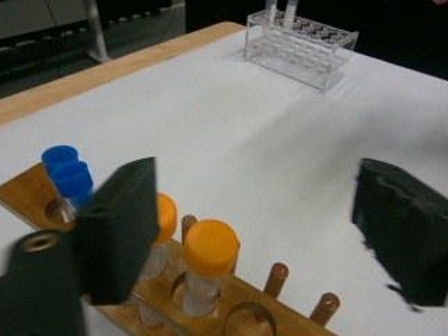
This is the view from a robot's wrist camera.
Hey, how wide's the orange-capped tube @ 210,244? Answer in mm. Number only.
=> 17
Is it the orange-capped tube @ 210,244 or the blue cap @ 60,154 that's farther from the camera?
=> blue cap
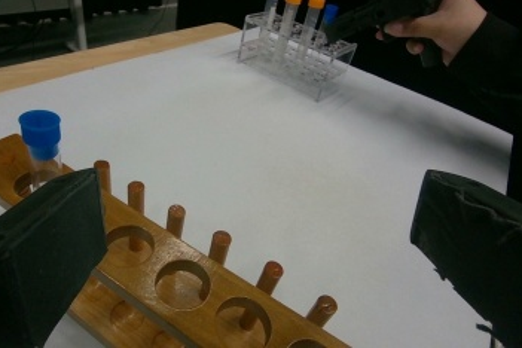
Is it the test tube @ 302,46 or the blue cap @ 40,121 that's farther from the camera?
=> test tube
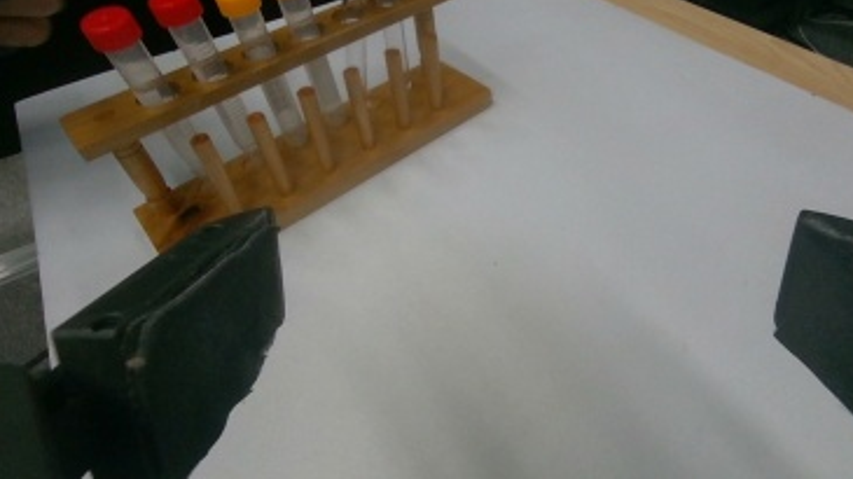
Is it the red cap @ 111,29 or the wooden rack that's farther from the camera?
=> wooden rack
